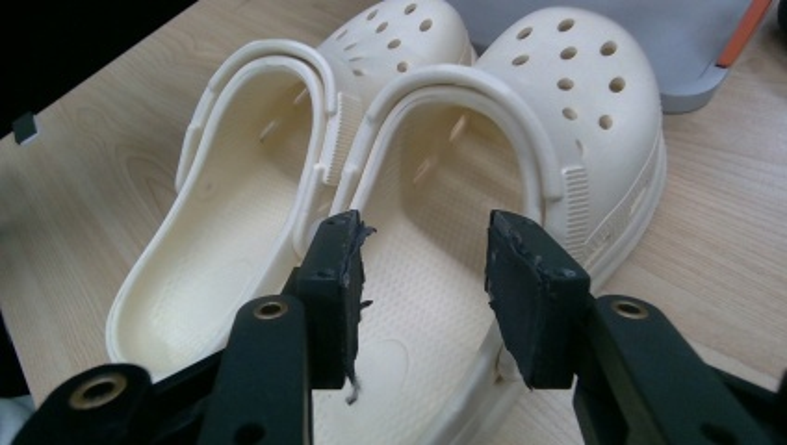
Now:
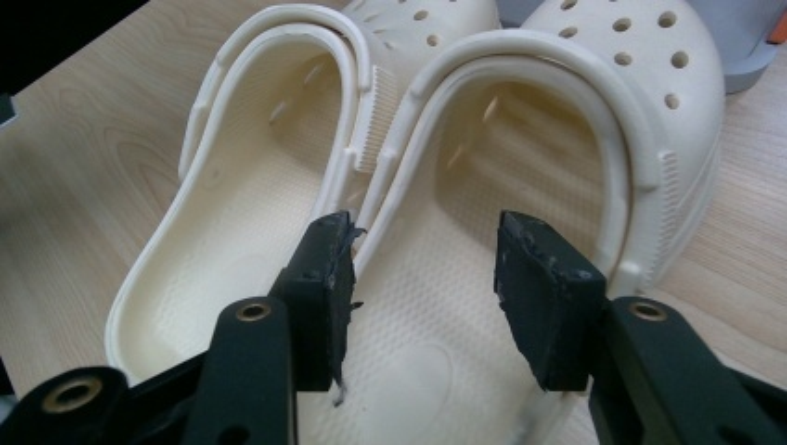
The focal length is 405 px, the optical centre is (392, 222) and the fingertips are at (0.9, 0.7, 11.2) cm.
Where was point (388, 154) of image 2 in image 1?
[350, 170]
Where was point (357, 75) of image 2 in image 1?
[324, 100]
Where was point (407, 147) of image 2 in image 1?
[366, 163]
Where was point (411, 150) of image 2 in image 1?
[370, 166]
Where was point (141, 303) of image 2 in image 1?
[139, 302]
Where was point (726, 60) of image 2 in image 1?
[678, 82]
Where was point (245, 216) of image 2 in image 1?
[235, 224]
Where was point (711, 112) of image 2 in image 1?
[644, 131]
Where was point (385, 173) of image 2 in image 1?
[347, 186]
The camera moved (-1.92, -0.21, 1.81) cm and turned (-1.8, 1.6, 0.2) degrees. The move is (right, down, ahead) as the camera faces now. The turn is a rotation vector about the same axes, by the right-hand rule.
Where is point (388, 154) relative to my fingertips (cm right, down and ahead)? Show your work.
In image 1: (350, 170)
Lens distortion: small
With the camera's turn undone = (350, 170) rotated by (1.8, -1.6, -0.2) degrees = (338, 157)
Shift in x = 338 − 388 = -50 px
Pixels from centre = 338 − 392 = -54 px
Depth = (focal length × move right − pixels from centre × move ahead) ÷ shift = (405 × (-1.92) − (-54) × 1.81) ÷ (-50) = (-777.6 − (-97.74)) ÷ (-50) = -679.86 ÷ (-50) = 13.6 cm
Right of the camera = (x − centre x) × depth ÷ focal length = (388 − 392) × 13.6 ÷ 405 = -0.1 cm
Down from the camera = (y − centre y) × depth ÷ focal length = (154 − 222) × 13.6 ÷ 405 = -2.3 cm
From the fingertips = (right, down, depth) − fingertips = (-0.1, -2.3, 13.6) − (0.9, 0.7, 11.2) = (-1.0, -3.0, 2.4) cm
Between the fingers? no
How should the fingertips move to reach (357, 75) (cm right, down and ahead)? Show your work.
In image 1: (324, 100)
Lens distortion: small
With the camera's turn undone = (324, 100) rotated by (1.8, -1.6, -0.2) degrees = (311, 86)
Shift in x = 311 − 357 = -46 px
Pixels from centre = 311 − 392 = -81 px
Depth = (focal length × move right − pixels from centre × move ahead) ÷ shift = (405 × (-1.92) − (-81) × 1.81) ÷ (-46) = (-777.6 − (-146.61)) ÷ (-46) = -630.99 ÷ (-46) = 13.7 cm
Right of the camera = (x − centre x) × depth ÷ focal length = (357 − 392) × 13.7 ÷ 405 = -1.2 cm
Down from the camera = (y − centre y) × depth ÷ focal length = (75 − 222) × 13.7 ÷ 405 = -5.0 cm
From the fingertips = (right, down, depth) − fingertips = (-1.2, -5.0, 13.7) − (0.9, 0.7, 11.2) = (-2.1, -5.7, 2.5) cm
Between the fingers? no
